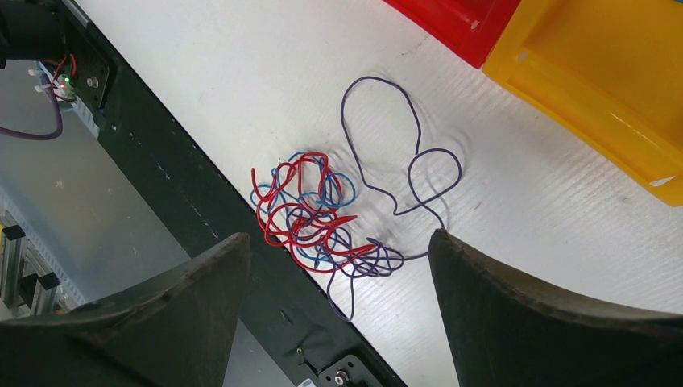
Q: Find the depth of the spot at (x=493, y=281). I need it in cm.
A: 8.9 centimetres
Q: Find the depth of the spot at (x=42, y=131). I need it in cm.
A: 52.8 centimetres
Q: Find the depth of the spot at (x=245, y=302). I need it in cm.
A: 40.5 centimetres
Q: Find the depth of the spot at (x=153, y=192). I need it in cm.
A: 43.1 centimetres
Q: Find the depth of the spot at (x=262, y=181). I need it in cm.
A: 33.8 centimetres
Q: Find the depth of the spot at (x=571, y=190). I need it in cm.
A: 21.7 centimetres
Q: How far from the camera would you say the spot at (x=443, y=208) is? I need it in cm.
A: 26.0 centimetres
